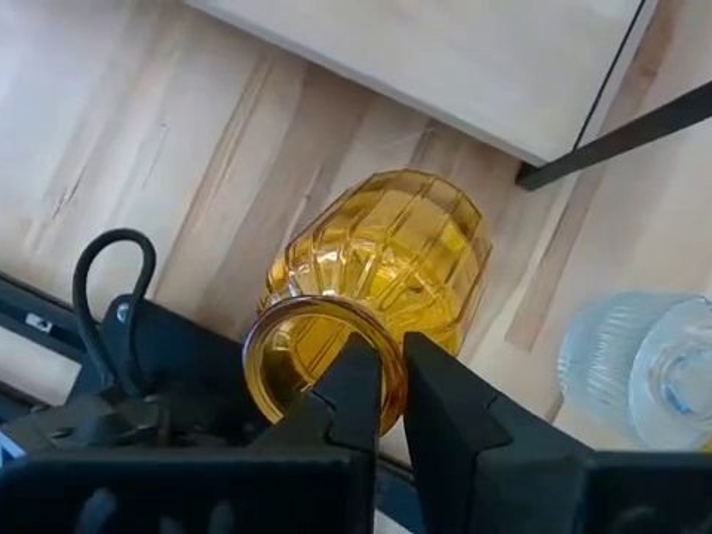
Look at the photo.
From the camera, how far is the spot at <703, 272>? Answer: Somewhere near 0.265 meters.
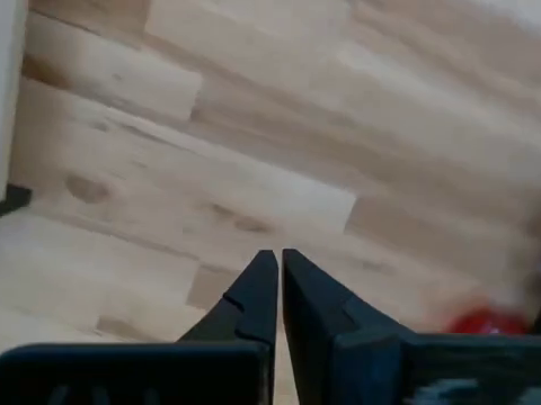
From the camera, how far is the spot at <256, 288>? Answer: Somewhere near 0.078 meters.
